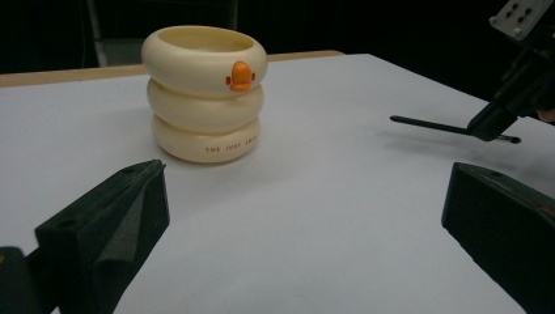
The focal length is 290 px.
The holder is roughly 9.8cm across.
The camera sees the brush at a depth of 33.6cm.
